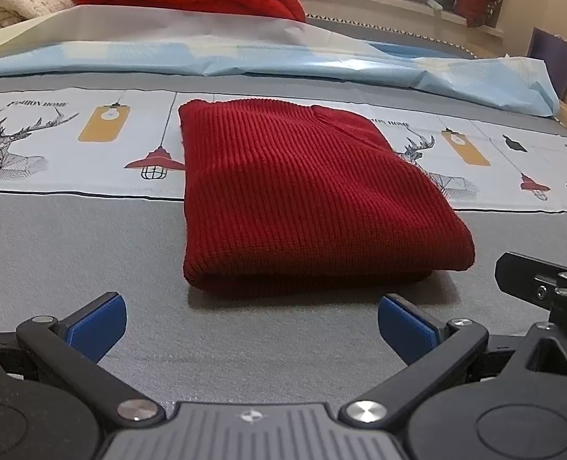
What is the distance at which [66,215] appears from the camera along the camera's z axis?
1.242 feet

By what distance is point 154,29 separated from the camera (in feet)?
2.603

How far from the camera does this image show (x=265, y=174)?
33.6 cm

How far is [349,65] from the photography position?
2.703 feet

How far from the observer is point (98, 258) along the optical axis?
0.345 meters

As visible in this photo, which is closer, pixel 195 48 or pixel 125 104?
pixel 125 104

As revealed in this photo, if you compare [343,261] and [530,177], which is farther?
[530,177]

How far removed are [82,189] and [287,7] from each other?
2.339 ft

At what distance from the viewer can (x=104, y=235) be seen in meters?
0.367

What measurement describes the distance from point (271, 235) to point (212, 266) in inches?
2.06

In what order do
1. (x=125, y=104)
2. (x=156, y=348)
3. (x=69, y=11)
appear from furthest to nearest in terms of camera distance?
(x=69, y=11)
(x=125, y=104)
(x=156, y=348)

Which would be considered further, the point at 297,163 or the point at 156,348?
the point at 297,163

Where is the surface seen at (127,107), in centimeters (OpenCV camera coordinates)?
(-25.6, -20.0, 58.5)

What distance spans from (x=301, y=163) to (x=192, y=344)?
18.4cm

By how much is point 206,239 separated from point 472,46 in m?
1.618

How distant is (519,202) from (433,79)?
0.439 metres

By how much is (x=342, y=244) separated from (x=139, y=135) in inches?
14.01

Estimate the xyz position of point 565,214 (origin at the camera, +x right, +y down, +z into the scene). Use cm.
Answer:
(48.1, -1.6, 53.9)

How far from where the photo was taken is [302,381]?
28.8 centimetres

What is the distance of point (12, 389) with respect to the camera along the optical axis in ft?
0.185

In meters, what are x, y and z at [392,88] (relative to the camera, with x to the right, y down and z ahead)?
(0.255, -0.320, 0.835)

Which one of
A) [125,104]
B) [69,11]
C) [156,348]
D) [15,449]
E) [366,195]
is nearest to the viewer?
[15,449]

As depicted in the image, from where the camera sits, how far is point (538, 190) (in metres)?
0.585
